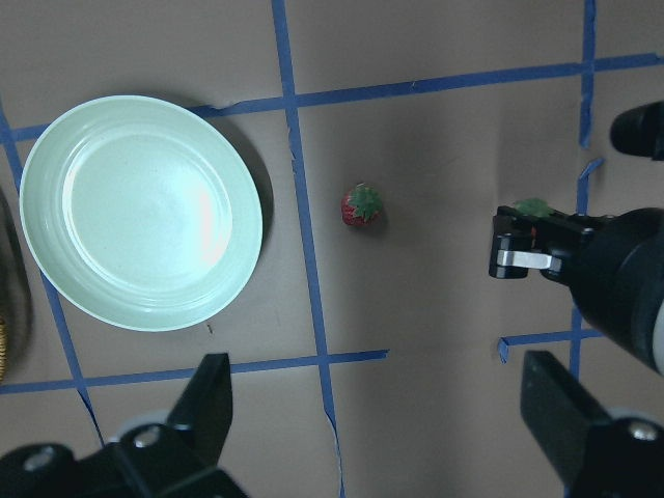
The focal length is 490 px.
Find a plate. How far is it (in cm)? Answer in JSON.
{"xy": [141, 220], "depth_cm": 41.3}
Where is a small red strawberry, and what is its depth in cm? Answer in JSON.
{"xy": [360, 204], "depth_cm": 38.4}
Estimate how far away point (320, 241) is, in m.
0.425
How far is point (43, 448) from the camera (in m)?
0.095
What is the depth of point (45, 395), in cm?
47.2
